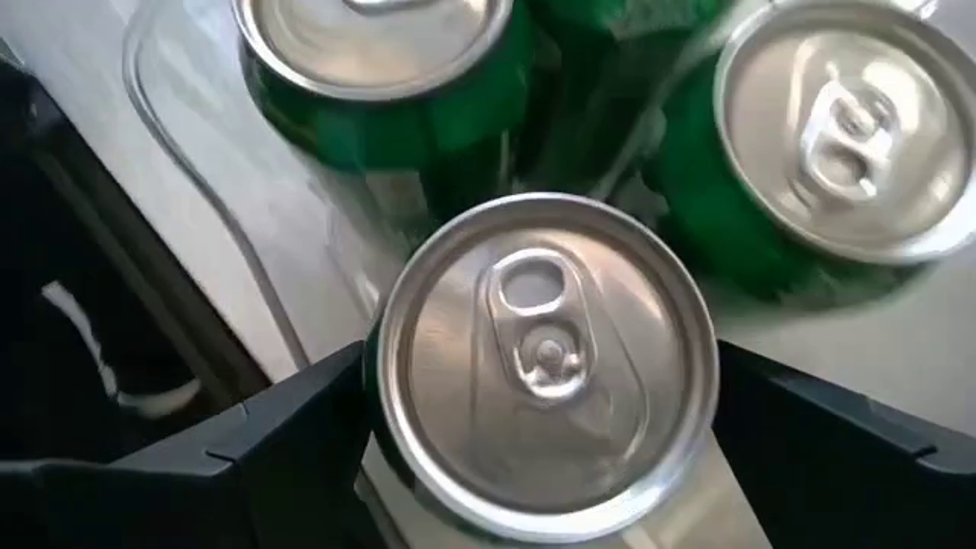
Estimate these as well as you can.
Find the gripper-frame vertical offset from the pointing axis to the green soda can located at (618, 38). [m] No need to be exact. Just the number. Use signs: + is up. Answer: 0.07
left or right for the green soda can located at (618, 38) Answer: right
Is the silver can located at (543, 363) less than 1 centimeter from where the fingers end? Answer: Nope
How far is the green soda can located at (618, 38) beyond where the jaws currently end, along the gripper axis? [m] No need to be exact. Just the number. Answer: 0.03
